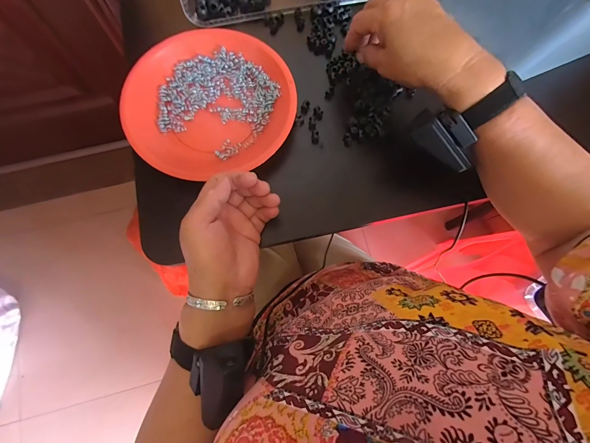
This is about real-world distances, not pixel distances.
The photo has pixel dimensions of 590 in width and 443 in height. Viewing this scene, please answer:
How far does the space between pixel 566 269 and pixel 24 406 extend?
144.2 centimetres

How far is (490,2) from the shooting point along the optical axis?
1.182 feet

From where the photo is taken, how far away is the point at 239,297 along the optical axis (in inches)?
10.54

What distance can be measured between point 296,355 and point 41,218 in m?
1.352

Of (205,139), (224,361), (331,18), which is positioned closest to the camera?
(224,361)

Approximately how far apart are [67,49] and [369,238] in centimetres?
102.7

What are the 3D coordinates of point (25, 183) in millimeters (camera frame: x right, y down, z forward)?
(-1000, -141, 1126)

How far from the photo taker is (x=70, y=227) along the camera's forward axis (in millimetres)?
1262

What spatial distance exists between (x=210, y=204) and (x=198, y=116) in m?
0.155

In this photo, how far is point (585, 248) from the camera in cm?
24.3

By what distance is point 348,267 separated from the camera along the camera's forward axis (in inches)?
16.38

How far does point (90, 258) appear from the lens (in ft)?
4.389

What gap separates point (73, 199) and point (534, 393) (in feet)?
5.040

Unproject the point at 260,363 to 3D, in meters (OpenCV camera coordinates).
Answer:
(-0.035, 0.141, 0.302)

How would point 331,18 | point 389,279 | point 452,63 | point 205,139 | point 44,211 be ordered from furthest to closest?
point 44,211
point 331,18
point 205,139
point 389,279
point 452,63

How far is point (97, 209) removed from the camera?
135.2 cm

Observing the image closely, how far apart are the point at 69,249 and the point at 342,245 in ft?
4.119

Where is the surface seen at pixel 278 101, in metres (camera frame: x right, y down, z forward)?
(-0.019, -0.144, 0.362)

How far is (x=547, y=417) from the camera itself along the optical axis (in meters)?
0.144

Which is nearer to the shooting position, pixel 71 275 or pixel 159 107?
pixel 159 107

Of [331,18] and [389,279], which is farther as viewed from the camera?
[331,18]

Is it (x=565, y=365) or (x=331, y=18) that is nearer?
(x=565, y=365)

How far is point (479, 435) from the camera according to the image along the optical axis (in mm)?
151
